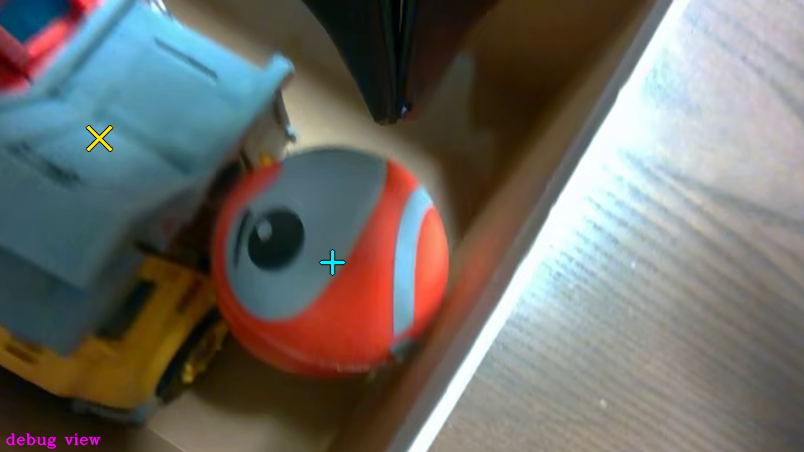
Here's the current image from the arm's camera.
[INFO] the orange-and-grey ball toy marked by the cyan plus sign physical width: 2.1 inches
